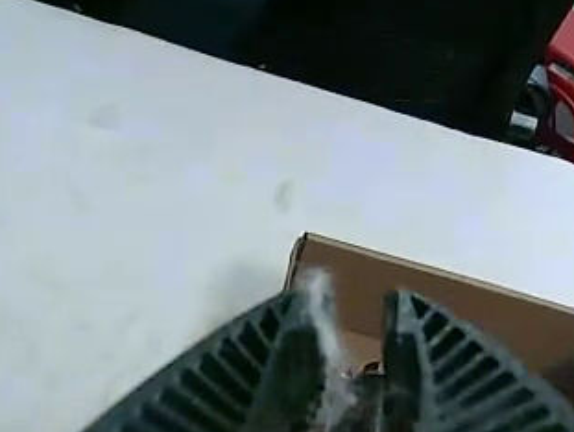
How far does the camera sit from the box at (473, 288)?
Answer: 356 millimeters
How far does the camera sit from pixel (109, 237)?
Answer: 394 millimeters
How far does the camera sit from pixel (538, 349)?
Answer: 370 millimeters
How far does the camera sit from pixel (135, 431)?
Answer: 102 millimeters
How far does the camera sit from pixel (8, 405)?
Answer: 320 millimeters
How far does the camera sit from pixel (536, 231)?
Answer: 469 millimeters
